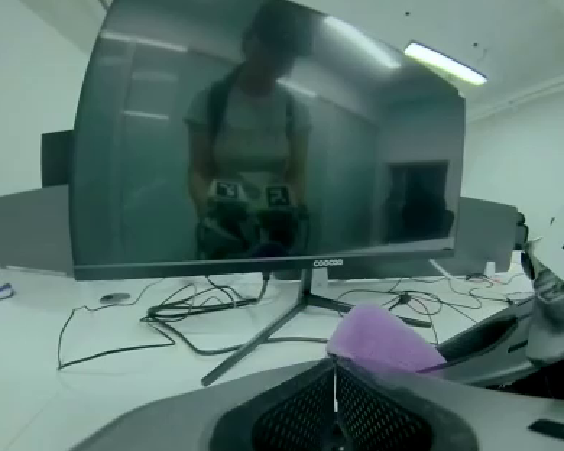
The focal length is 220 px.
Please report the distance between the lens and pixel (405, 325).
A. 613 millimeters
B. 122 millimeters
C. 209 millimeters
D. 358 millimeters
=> B
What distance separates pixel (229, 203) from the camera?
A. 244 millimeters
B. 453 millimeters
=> A
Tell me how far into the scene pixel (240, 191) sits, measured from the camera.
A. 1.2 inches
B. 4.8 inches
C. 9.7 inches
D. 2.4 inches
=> C
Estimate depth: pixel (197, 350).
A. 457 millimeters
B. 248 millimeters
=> B
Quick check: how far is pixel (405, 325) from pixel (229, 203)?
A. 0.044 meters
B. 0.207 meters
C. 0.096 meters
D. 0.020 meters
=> B
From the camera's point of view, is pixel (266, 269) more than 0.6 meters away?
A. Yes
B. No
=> B
